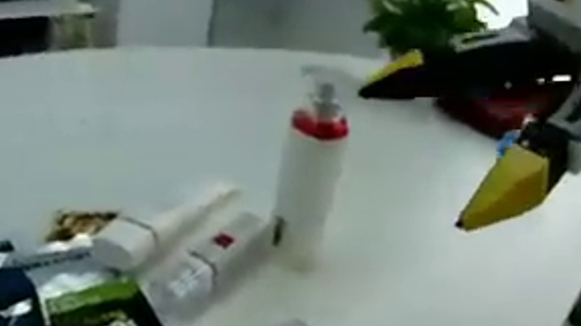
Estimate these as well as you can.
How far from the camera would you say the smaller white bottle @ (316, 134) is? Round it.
31 cm.
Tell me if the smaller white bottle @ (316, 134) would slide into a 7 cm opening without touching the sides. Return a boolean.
True
